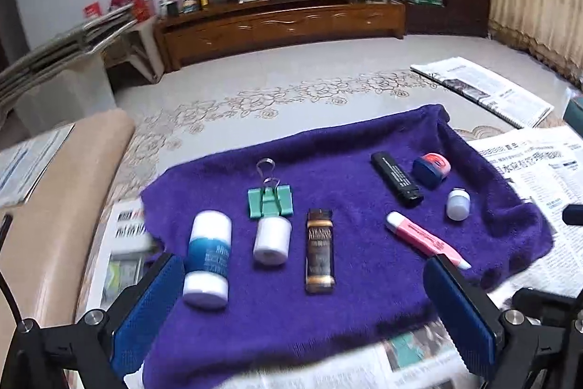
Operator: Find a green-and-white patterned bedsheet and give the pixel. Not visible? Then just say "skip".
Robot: skip
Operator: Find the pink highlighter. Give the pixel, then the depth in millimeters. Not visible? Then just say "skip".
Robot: <425, 238>, 225 mm
